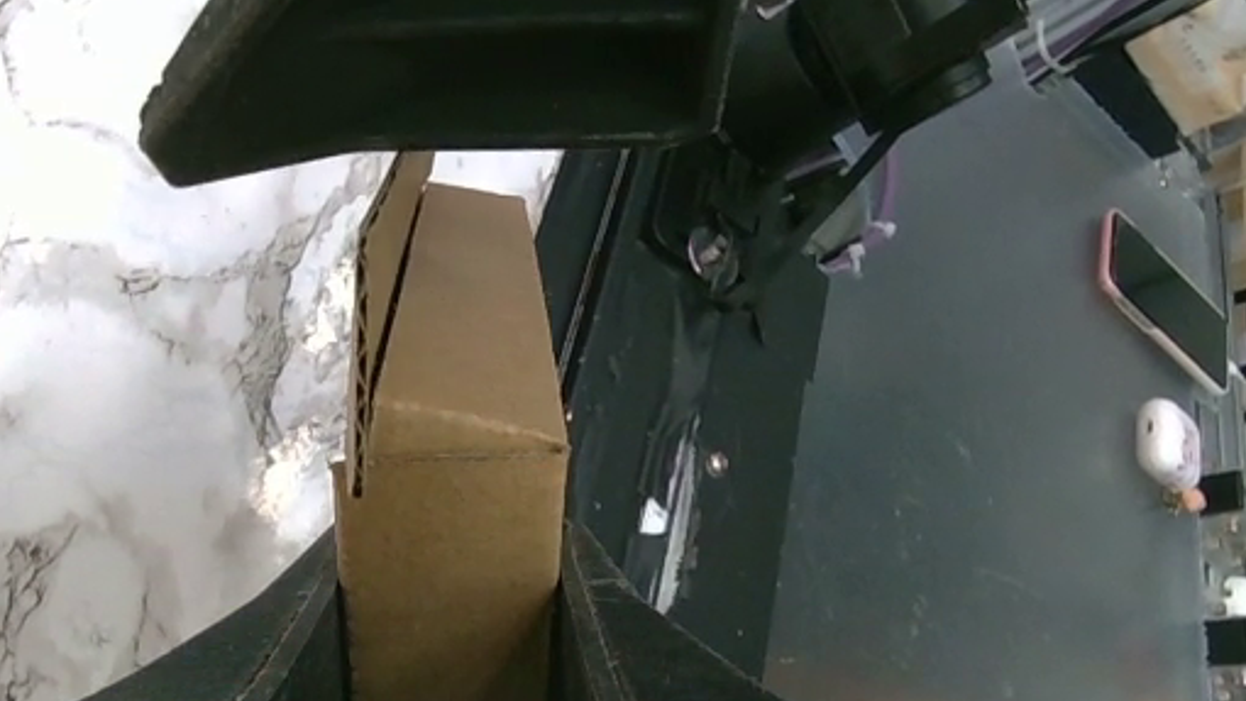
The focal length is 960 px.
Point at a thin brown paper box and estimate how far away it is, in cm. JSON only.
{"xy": [458, 448], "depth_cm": 10.6}
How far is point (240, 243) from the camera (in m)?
0.32
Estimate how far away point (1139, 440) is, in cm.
62.9
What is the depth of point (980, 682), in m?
0.48
